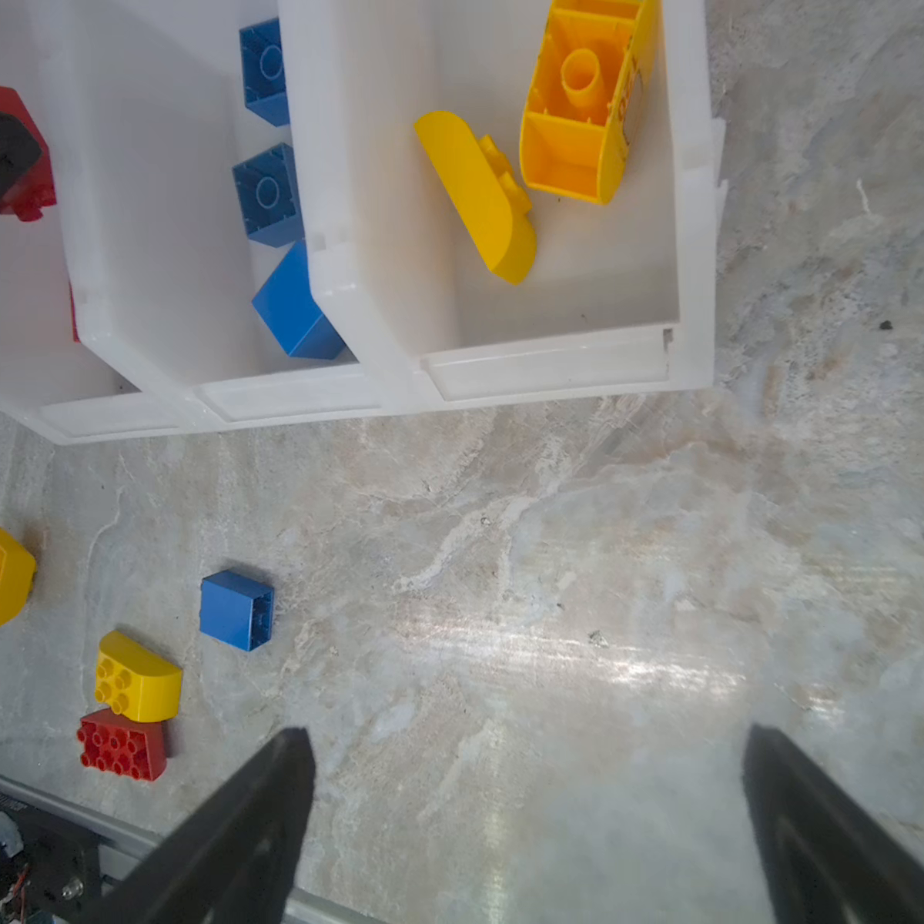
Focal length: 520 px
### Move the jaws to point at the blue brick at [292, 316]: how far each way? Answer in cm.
I'd say 10.4 cm left and 3.7 cm up.

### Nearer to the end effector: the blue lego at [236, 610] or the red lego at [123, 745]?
The answer is the blue lego.

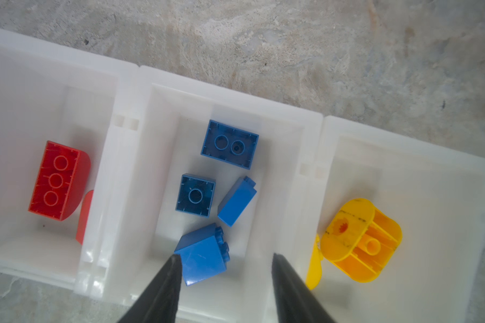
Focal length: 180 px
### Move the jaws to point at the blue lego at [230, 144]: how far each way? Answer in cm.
I'd say 0.5 cm right and 2.3 cm up.

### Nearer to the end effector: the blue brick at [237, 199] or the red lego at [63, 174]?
The answer is the blue brick.

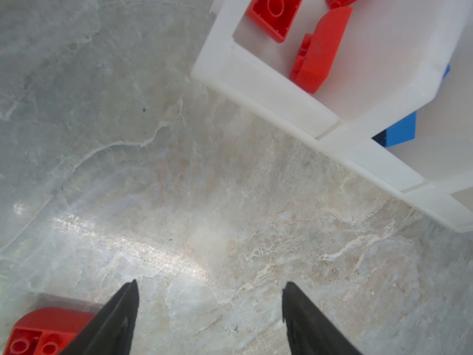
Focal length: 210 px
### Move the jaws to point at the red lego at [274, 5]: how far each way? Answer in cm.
I'd say 4.7 cm right and 12.1 cm up.

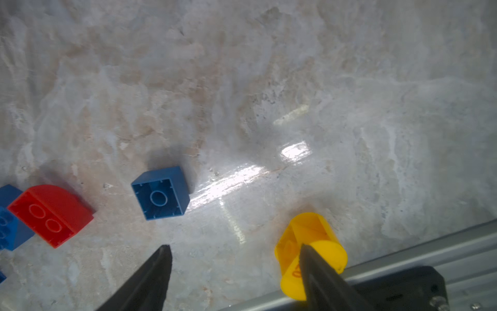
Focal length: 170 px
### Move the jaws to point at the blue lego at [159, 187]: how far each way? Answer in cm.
I'd say 5.8 cm left and 0.6 cm up.

